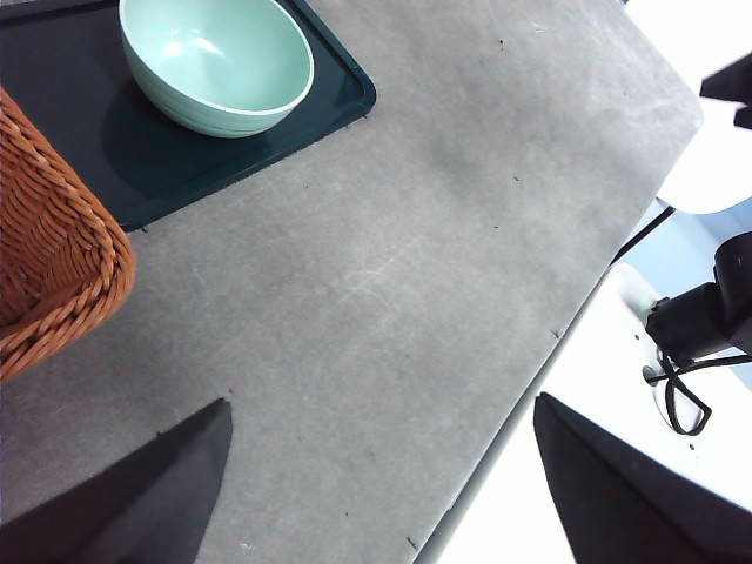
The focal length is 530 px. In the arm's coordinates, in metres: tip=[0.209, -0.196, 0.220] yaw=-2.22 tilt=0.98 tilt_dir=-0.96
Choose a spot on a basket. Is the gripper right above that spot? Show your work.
Basket: at (66, 255)
Where the gripper would land: (226, 525)
Gap right in the picture: about -0.100 m
Gap up in the picture: about 0.106 m
Picture right, in the arm's axes = (cos(yaw), sin(yaw)) = (cos(-2.22), sin(-2.22)) = (-0.605, -0.797)
Picture up, in the arm's axes = (-sin(yaw), cos(yaw)) = (0.797, -0.605)
Move = gap right * picture right + gap up * picture up = -0.100 * (-0.605, -0.797) + 0.106 * (0.797, -0.605) = (0.145, 0.016) m
New position = tip + move = (0.209, -0.196) + (0.145, 0.016) = (0.354, -0.180) m
Length of the move = sqrt(0.145^2 + 0.016^2) = 0.146 m
Lined up (within 0.02 m)? 0.146 >= 0.02, so no
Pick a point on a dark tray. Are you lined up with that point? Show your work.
Dark tray: at (145, 165)
Where the gripper would land: (226, 525)
Gap right in the picture: about -0.085 m
Gap up in the picture: about 0.202 m
Picture right, in the arm's axes = (cos(yaw), sin(yaw)) = (cos(-2.22), sin(-2.22)) = (-0.605, -0.797)
Picture up, in the arm's axes = (-sin(yaw), cos(yaw)) = (0.797, -0.605)
Move = gap right * picture right + gap up * picture up = -0.085 * (-0.605, -0.797) + 0.202 * (0.797, -0.605) = (0.212, -0.054) m
New position = tip + move = (0.209, -0.196) + (0.212, -0.054) = (0.421, -0.250) m
Length of the move = sqrt(0.212^2 + (-0.054)^2) = 0.219 m
Lined up (within 0.02 m)? 0.219 >= 0.02, so no
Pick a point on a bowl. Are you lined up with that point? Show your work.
Bowl: at (226, 65)
Where the gripper would land: (226, 525)
Gap right in the picture: about -0.053 m
Gap up in the picture: about 0.309 m
Picture right, in the arm's axes = (cos(yaw), sin(yaw)) = (cos(-2.22), sin(-2.22)) = (-0.605, -0.797)
Picture up, in the arm's axes = (-sin(yaw), cos(yaw)) = (0.797, -0.605)
Move = gap right * picture right + gap up * picture up = -0.053 * (-0.605, -0.797) + 0.309 * (0.797, -0.605) = (0.278, -0.145) m
New position = tip + move = (0.209, -0.196) + (0.278, -0.145) = (0.487, -0.341) m
Length of the move = sqrt(0.278^2 + (-0.145)^2) = 0.314 m
Lined up (within 0.02 m)? 0.314 >= 0.02, so no
